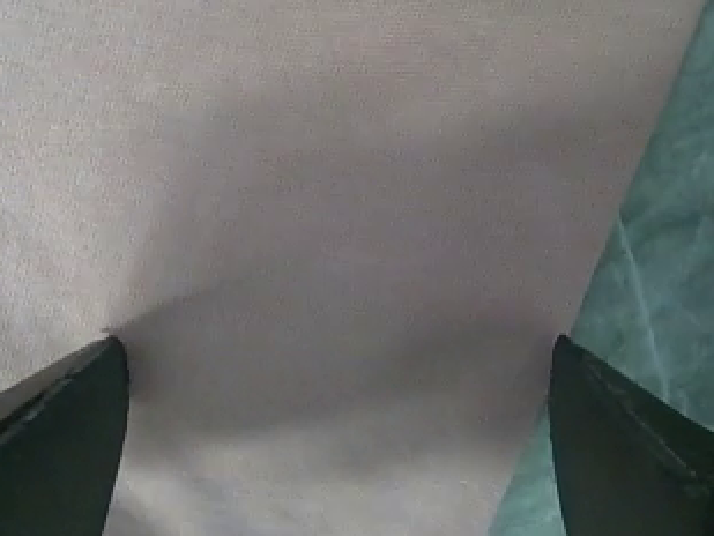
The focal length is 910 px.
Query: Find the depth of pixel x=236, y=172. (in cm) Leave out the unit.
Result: 13.9
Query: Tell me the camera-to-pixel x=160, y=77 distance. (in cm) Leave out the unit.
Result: 13.3
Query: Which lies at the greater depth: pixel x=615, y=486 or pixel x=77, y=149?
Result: pixel x=77, y=149
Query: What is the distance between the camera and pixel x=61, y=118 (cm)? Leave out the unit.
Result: 13.6
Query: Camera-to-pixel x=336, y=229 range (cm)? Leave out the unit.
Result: 14.4
